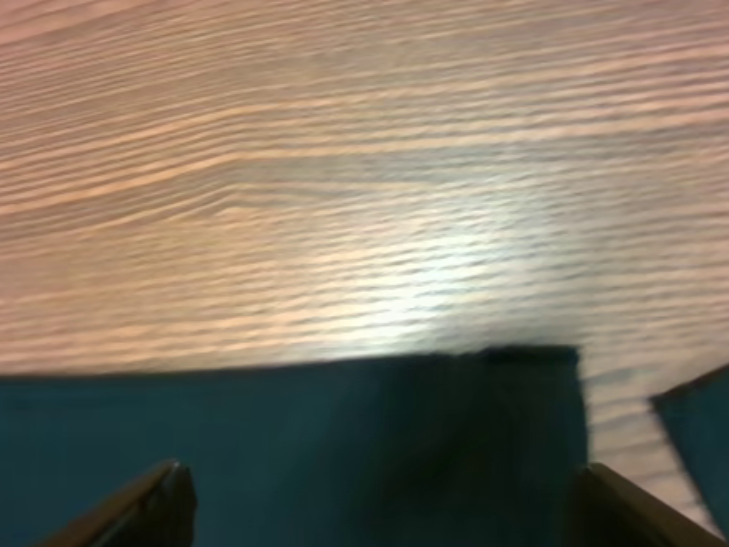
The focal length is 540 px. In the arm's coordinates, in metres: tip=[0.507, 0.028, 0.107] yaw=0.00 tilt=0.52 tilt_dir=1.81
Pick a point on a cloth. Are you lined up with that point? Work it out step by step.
Cloth: pixel (385, 467)
Going straight down, the gripper lands at: (419, 405)
Offset right in the image ≈ -0.013 m
Offset up in the image ≈ -0.024 m
Image right, in the arm's axes = (cos(yaw), sin(yaw)) = (cos(0.00), sin(0.00)) = (1.000, 0.000)
Image up, in the arm's axes = (-sin(yaw), cos(yaw)) = (0.000, 1.000)
Move = offset right × image right + offset up × image up = -0.013 × (1.000, 0.000) + (-0.024) × (0.000, 1.000) = (-0.013, -0.024) m
Target = tip + move = (0.507, 0.028) + (-0.013, -0.024) = (0.494, 0.004) m
Distance to move = √((-0.013)² + (-0.024)²) = 0.027 m
Lined up (within 0.02 m)? 0.027 ≥ 0.02, so no
